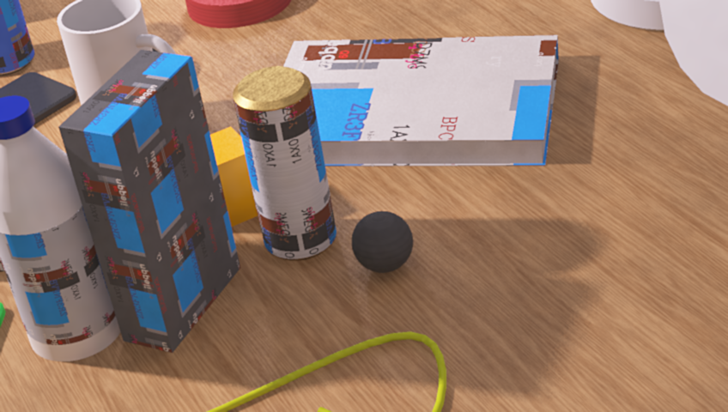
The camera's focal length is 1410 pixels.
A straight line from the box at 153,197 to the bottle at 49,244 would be 7.2 cm long.
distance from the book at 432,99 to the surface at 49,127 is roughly 33.2 cm
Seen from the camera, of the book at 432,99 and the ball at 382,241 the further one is the book.
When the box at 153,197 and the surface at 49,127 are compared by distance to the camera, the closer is the box at 153,197.
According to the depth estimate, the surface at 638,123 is 109.0 cm from the camera.
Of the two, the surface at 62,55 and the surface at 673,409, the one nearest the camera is the surface at 673,409.
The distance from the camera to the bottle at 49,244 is 89.2 cm.
